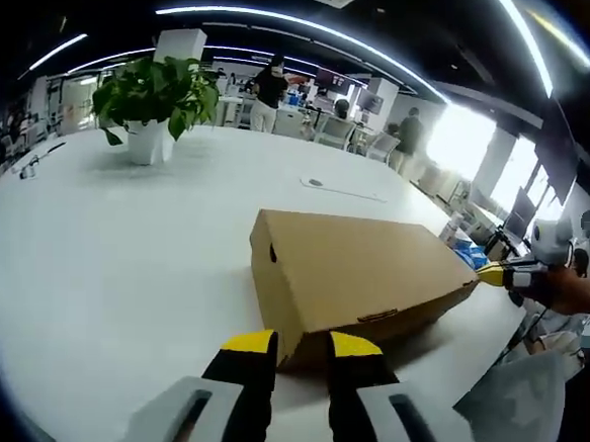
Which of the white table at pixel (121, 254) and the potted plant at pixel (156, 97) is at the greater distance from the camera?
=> the potted plant
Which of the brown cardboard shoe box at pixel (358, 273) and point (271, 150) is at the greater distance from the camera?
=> point (271, 150)
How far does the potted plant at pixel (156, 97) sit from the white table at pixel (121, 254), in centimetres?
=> ~33.3 cm
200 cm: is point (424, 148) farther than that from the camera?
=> yes
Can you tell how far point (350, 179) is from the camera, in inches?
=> ~28.6 in
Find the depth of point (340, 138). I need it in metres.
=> ~2.646 m
